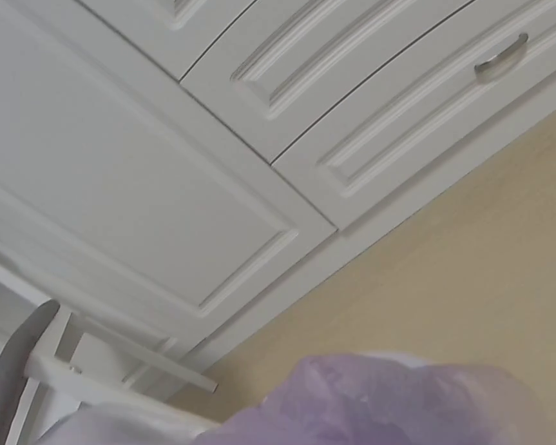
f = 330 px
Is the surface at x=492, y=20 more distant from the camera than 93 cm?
no
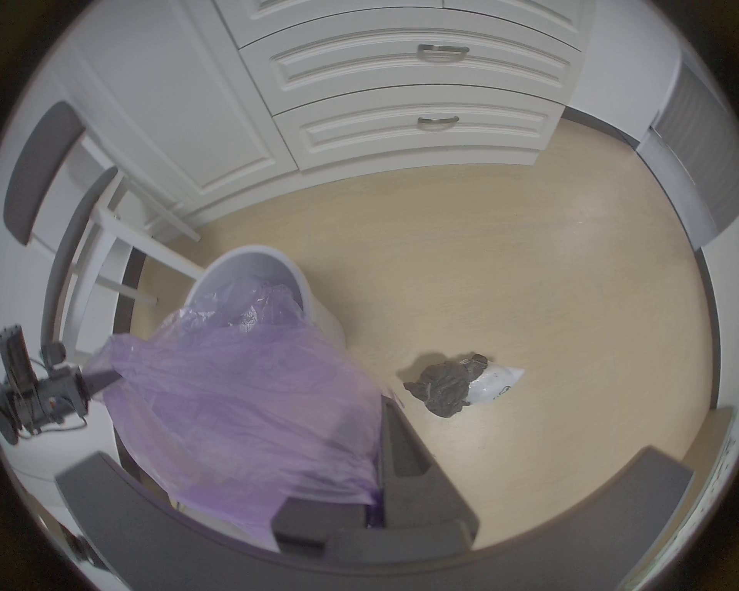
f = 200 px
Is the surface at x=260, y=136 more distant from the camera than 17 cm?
yes
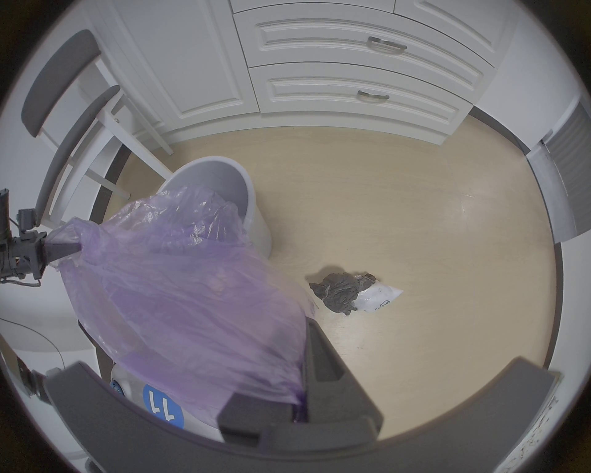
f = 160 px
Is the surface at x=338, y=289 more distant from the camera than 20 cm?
yes
